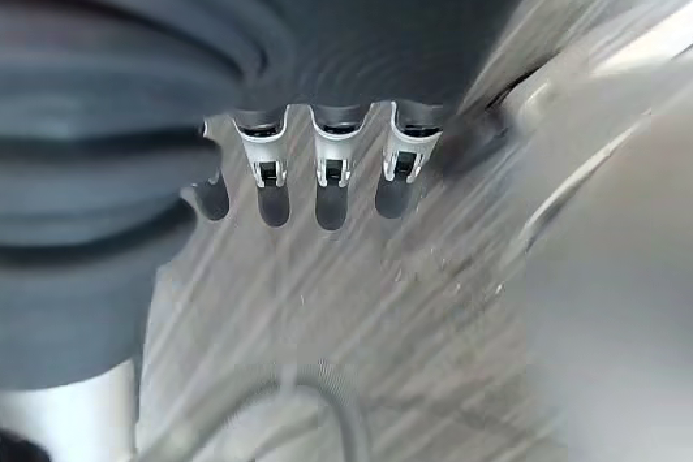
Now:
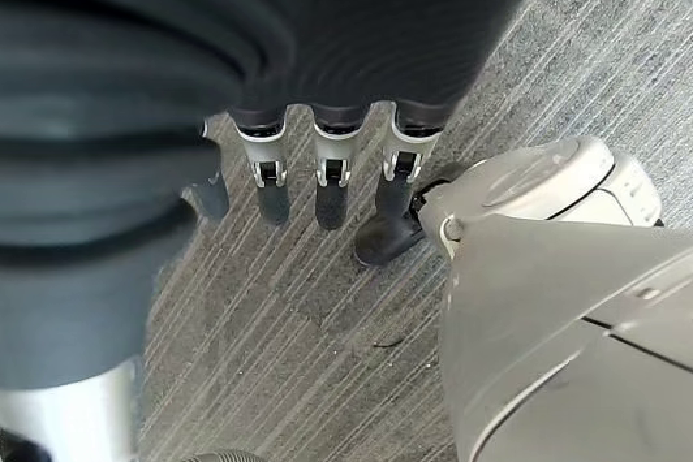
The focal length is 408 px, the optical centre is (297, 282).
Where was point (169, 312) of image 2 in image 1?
[234, 237]
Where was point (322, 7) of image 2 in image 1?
on the gripper
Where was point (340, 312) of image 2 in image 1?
[407, 235]
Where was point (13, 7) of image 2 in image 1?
on the gripper
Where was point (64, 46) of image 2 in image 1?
on the gripper
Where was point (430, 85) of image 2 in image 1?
on the gripper
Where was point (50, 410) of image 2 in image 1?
on the gripper
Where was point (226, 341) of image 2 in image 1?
[288, 265]
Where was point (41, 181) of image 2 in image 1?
on the gripper
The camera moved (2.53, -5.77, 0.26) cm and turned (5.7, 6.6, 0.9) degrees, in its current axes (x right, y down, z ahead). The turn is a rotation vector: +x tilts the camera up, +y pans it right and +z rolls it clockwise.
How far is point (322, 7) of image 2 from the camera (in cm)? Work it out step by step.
Same point in image 1: it moves with the camera, so can't triangulate
Estimated depth ≈ 6.0 cm
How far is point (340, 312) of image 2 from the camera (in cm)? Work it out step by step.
Same point in image 1: (407, 235)
Lens distortion: small
Corrected for the turn = (407, 235) rotated by (-5.7, -6.6, -0.9) degrees = (357, 275)
Parallax in y = 275 − 312 = -37 px
Pixels from centre = 275 − 282 = -7 px
Depth = (focal length × move down − pixels from centre × move ahead) / parallax = (408 × (-5.77) − (-7) × 0.26) / (-37) = (-2354.16 − (-1.82)) / (-37) = -2352.34 / (-37) = 63.6 cm
